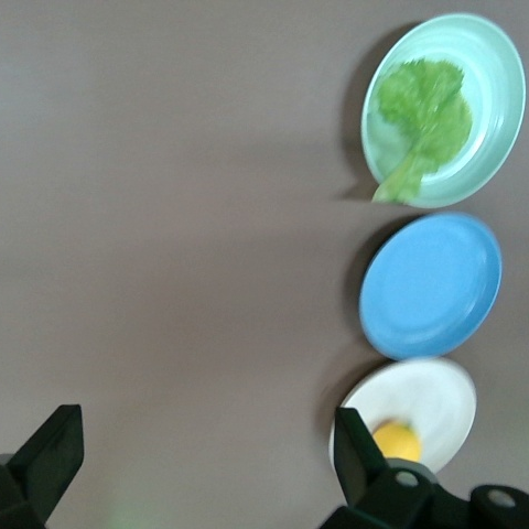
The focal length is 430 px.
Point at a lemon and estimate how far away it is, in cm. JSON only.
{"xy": [397, 441], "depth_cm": 59.3}
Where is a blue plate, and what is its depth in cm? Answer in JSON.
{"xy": [431, 285], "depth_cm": 55.8}
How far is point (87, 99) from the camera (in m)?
0.415
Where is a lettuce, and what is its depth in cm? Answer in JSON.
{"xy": [421, 99], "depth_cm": 46.0}
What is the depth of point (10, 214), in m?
0.435
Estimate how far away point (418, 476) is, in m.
0.104
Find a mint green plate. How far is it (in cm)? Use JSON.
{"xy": [465, 39], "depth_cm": 44.8}
